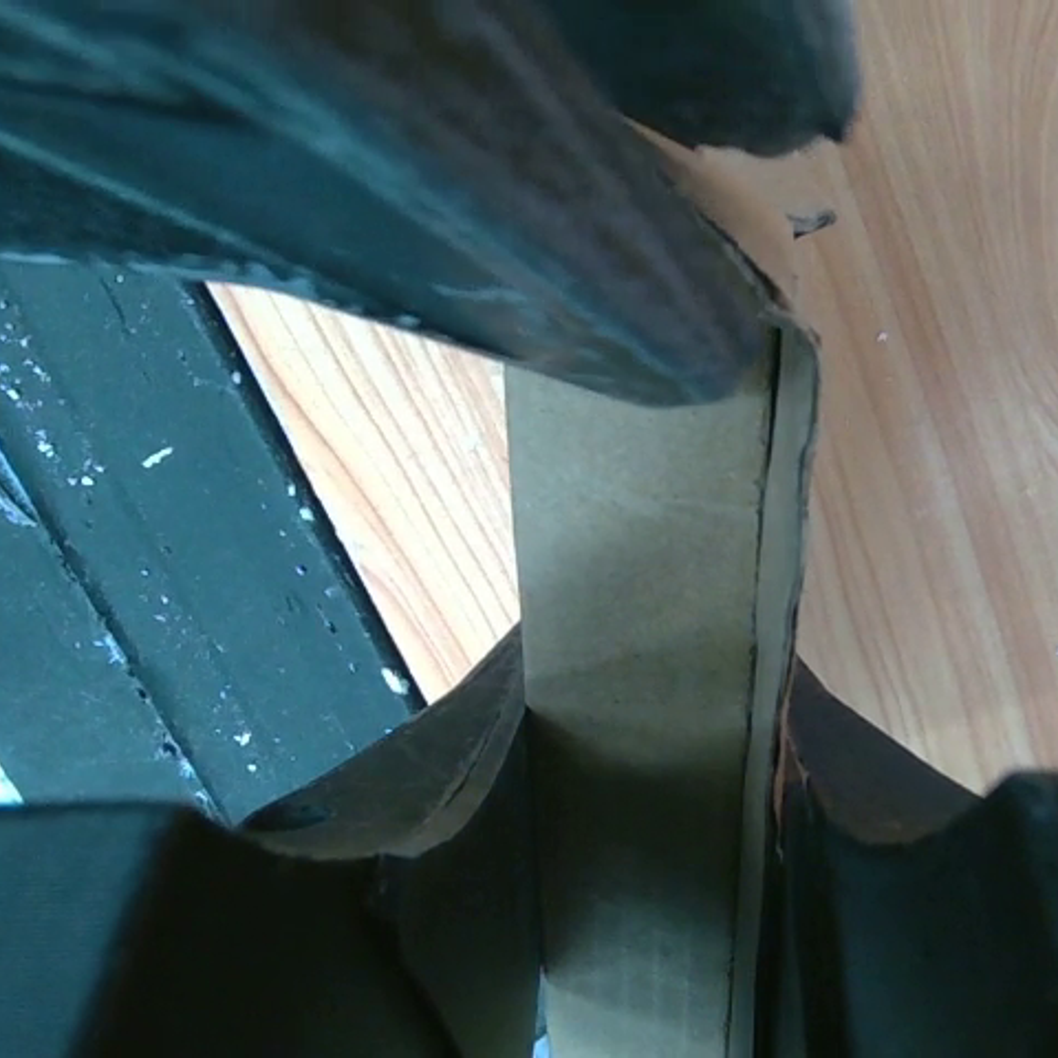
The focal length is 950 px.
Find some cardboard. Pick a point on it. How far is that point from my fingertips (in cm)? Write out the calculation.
Where the fingertips would meet: pixel (602, 638), depth: about 14.9 cm
Cardboard: pixel (660, 490), depth: about 8.5 cm
Forward = object depth - fingertip depth = 8.5 - 14.9 = -6.4 cm
Right of the fingertips: about 0.8 cm
Down from the fingertips: about -2.1 cm
Straight-line distance = sqrt(forward^2 + right^2 + down^2) = sqrt((-6.4)^2 + 0.8^2 + (-2.1)^2) = 6.8 cm
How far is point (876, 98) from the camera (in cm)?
15.8
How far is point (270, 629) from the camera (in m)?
0.217
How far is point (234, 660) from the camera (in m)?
0.221
